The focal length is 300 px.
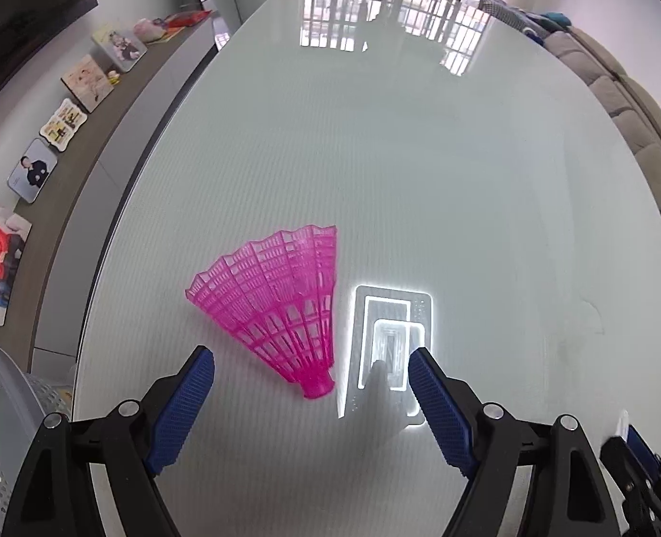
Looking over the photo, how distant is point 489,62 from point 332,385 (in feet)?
1.509

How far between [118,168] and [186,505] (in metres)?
0.933

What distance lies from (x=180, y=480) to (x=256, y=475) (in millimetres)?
39

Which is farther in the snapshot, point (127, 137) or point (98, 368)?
point (127, 137)

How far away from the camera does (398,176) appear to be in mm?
181

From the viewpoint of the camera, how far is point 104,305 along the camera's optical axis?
0.126m

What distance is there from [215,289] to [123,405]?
57 millimetres

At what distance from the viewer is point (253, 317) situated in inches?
4.30

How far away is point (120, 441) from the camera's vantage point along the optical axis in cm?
5.1

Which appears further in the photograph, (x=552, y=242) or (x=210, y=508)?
(x=552, y=242)

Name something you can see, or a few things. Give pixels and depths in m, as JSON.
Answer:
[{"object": "pink plastic shuttlecock", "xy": [280, 308], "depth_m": 0.110}, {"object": "glossy white table", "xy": [407, 167], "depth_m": 0.185}]

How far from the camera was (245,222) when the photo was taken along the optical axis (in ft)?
0.508

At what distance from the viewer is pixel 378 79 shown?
0.743ft

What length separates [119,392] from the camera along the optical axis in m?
0.111

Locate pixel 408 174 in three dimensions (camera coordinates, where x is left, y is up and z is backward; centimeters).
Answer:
(-5.2, 6.2, -18.3)

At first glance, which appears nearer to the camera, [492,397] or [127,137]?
[492,397]

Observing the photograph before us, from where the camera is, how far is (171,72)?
0.837 meters

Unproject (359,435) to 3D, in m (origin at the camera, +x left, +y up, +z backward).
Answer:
(-0.015, -0.078, -0.121)
